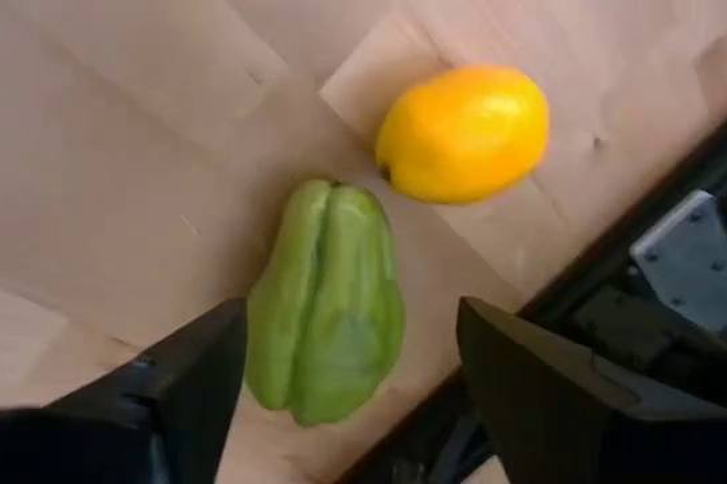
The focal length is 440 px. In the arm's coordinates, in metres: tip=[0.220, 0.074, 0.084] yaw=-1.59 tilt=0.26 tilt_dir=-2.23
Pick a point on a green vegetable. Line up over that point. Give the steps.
Green vegetable: at (327, 303)
Going straight down, the gripper lands at: (315, 216)
Error right in the picture ≈ 0.002 m
Error up in the picture ≈ -0.027 m
Picture right, in the arm's axes = (cos(yaw), sin(yaw)) = (cos(-1.59), sin(-1.59)) = (-0.019, -1.000)
Picture up, in the arm's axes = (-sin(yaw), cos(yaw)) = (1.000, -0.019)
Move = error right * picture right + error up * picture up = 0.002 * (-0.019, -1.000) + (-0.027) * (1.000, -0.019) = (-0.027, -0.001) m
New position = tip + move = (0.220, 0.074) + (-0.027, -0.001) = (0.193, 0.073) m
Length of the move = sqrt((-0.027)^2 + (-0.001)^2) = 0.027 m
Lined up before moving (within 0.02 m)? 0.027 >= 0.02, so no
